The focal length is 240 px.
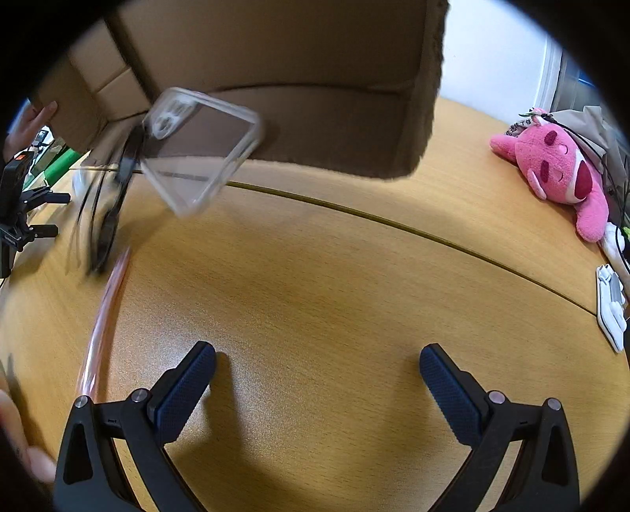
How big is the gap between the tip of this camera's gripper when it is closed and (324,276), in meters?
0.034

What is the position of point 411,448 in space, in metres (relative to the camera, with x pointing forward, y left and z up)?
(0.083, -0.043, -0.082)

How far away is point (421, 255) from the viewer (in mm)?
145

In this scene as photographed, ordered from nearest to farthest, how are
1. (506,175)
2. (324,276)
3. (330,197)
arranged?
1. (324,276)
2. (330,197)
3. (506,175)

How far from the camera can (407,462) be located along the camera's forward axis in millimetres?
79

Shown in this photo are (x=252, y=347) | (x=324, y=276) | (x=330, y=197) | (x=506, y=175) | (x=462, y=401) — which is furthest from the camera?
(x=506, y=175)

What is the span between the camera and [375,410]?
9.6cm

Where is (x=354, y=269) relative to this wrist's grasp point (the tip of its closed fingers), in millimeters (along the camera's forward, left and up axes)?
(10, -20, 37)

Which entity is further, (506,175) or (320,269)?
(506,175)

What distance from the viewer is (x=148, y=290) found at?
0.127 m

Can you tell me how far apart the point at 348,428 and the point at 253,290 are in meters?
0.087

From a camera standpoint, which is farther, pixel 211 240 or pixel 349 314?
pixel 211 240

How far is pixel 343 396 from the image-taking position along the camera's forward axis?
3.94 inches

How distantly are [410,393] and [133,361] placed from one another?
15.1cm

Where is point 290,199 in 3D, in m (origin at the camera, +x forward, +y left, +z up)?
(0.172, 0.021, 0.053)

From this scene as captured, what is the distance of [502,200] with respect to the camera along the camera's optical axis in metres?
0.178

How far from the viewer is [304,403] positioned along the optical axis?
0.322 ft

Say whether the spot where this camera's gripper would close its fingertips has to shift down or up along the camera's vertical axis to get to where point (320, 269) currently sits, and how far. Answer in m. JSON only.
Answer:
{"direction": "up", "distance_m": 0.037}

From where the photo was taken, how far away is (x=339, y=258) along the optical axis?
5.66 inches

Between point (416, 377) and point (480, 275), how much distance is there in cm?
8.4

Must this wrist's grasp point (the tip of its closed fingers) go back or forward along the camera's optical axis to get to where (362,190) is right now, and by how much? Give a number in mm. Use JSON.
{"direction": "forward", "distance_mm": 48}

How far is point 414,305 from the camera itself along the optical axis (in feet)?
0.412

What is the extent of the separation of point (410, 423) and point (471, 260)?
0.369 ft

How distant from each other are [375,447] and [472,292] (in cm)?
10.6

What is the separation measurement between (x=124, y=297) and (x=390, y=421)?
0.174 meters

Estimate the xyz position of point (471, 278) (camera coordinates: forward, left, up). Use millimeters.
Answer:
(134, -100, -5)

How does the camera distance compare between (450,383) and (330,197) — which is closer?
(450,383)
